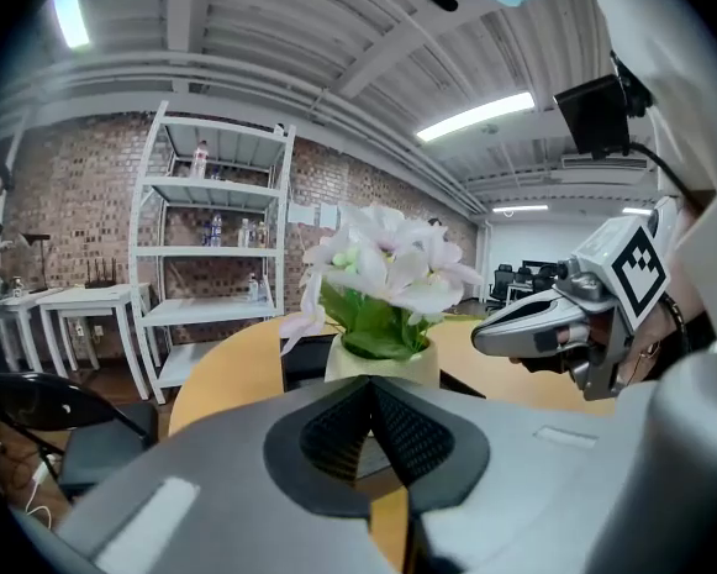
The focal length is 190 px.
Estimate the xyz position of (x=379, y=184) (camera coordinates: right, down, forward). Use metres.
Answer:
(0.286, -1.450, 2.414)

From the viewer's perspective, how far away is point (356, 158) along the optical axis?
212.9 centimetres

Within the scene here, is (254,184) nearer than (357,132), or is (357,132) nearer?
(254,184)

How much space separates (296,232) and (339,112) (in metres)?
1.382

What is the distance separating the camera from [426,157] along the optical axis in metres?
2.183

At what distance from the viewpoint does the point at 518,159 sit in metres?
2.121

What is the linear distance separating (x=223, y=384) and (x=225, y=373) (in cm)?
3.9

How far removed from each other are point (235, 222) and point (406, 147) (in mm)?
2338

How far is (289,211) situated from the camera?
5.819ft

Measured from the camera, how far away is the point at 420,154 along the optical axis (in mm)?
2121

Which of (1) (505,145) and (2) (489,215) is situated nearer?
(1) (505,145)

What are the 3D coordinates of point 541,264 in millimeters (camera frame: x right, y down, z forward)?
(4430, -534, 3359)

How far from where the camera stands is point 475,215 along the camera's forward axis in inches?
165.85

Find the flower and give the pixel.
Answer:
(386, 278)

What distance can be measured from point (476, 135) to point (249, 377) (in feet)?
10.112

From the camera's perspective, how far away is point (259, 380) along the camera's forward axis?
310 mm

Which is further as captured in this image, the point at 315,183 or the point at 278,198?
the point at 315,183

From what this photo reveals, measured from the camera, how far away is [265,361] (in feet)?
1.248
